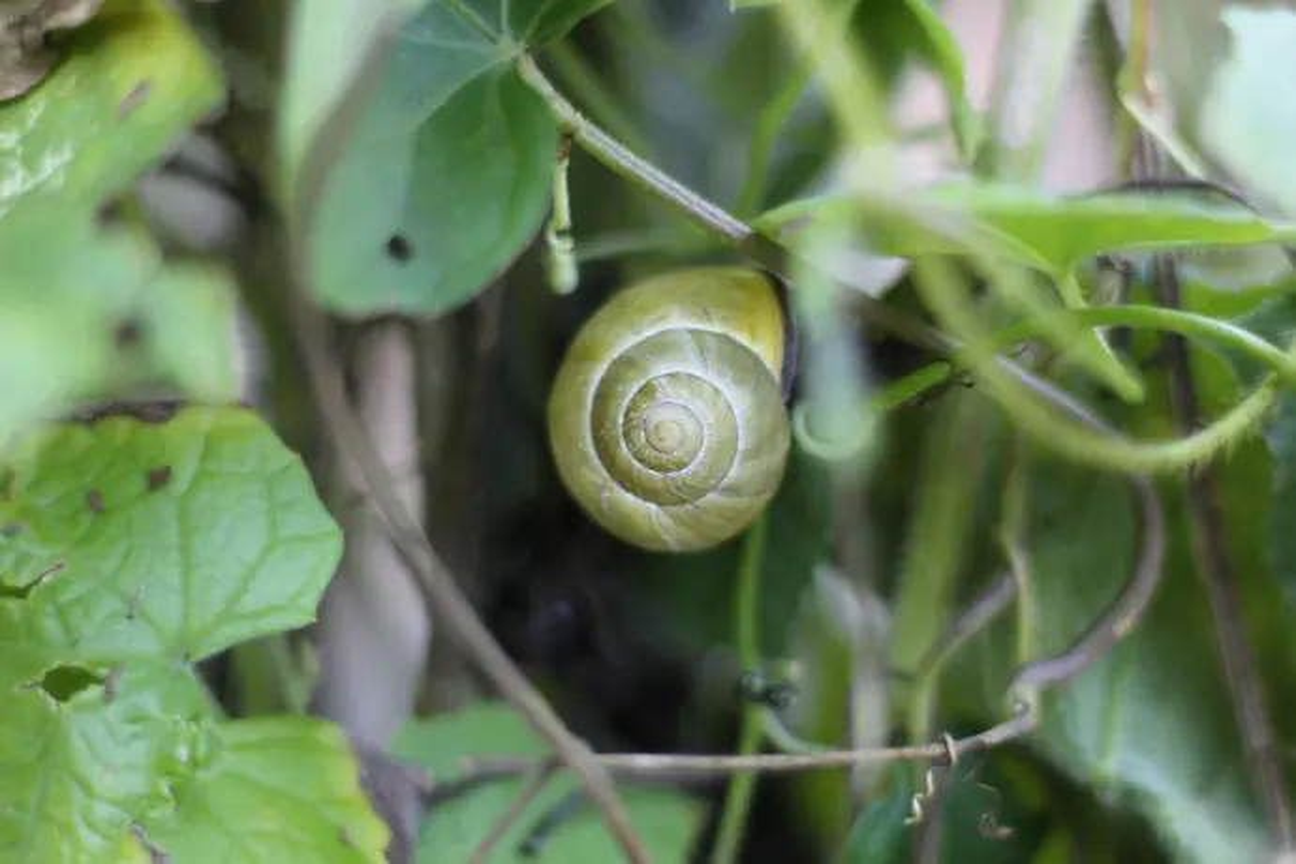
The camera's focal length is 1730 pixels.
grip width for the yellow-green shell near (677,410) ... 2 cm
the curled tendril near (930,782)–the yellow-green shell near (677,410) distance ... 3 cm
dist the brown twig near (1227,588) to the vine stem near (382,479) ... 7 cm
